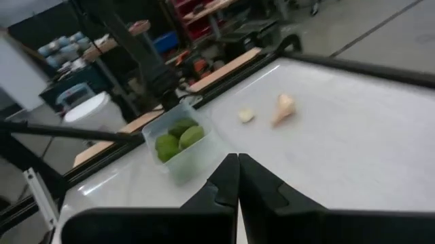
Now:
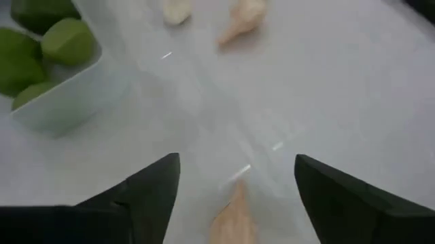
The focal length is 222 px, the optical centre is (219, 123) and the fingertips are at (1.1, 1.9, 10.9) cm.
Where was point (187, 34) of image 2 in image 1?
[254, 124]
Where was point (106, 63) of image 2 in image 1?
[213, 135]
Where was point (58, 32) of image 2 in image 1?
[188, 132]
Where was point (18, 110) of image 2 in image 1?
[166, 163]
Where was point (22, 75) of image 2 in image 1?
[170, 151]
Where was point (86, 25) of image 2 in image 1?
[201, 127]
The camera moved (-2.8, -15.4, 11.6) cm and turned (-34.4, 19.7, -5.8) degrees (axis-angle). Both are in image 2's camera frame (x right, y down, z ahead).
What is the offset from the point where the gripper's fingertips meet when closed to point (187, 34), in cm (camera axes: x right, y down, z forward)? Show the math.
In image 1: (254, 124)
Lens distortion: small
Without the rotation = (254, 124) rotated by (34.4, -19.7, 5.8) degrees = (181, -29)
Shift in y = -29 - 34 = -63 px
Pixels from centre = -29 - 123 = -152 px
Depth = (focal length * move down - pixels from centre * move ahead) / shift = (222 * (-15.4) - (-152) * 11.6) / (-63) = (-3418.8 - (-1763.2)) / (-63) = -1655.6 / (-63) = 26.3 cm
Right of the camera = (x - centre x) * depth / focal length = (187 - 219) * 26.3 / 222 = -3.8 cm
Down from the camera = (y - centre y) * depth / focal length = (34 - 123) * 26.3 / 222 = -10.5 cm
From the fingertips = (right, down, depth) - fingertips = (-3.8, -10.5, 26.3) - (1.1, 1.9, 10.9) = (-4.9, -12.4, 15.4) cm
Is that point where the fingertips would close? no
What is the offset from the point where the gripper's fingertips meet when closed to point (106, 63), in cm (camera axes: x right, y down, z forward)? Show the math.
In image 1: (213, 135)
Lens distortion: small
Without the rotation = (213, 135) rotated by (34.4, -19.7, 5.8) degrees = (128, -24)
Shift in y = -24 - 63 = -87 px
Pixels from centre = -24 - 123 = -147 px
Depth = (focal length * move down - pixels from centre * move ahead) / shift = (222 * (-15.4) - (-147) * 11.6) / (-87) = (-3418.8 - (-1705.2)) / (-87) = -1713.6 / (-87) = 19.7 cm
Right of the camera = (x - centre x) * depth / focal length = (106 - 219) * 19.7 / 222 = -10.0 cm
Down from the camera = (y - centre y) * depth / focal length = (63 - 123) * 19.7 / 222 = -5.3 cm
From the fingertips = (right, down, depth) - fingertips = (-10.0, -5.3, 19.7) - (1.1, 1.9, 10.9) = (-11.1, -7.2, 8.8) cm
Is that point where the fingertips would close? no
